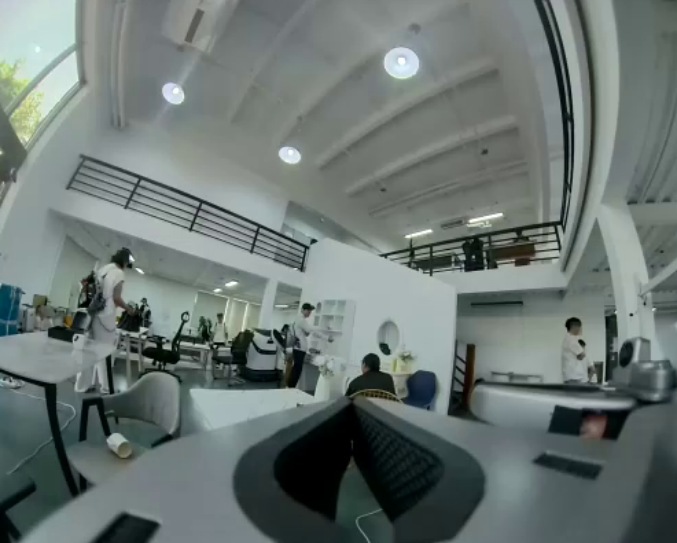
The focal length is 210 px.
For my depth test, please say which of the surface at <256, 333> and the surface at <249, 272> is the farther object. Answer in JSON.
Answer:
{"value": "surface at <249, 272>"}
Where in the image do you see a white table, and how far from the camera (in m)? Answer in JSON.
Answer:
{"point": [243, 407], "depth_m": 0.82}
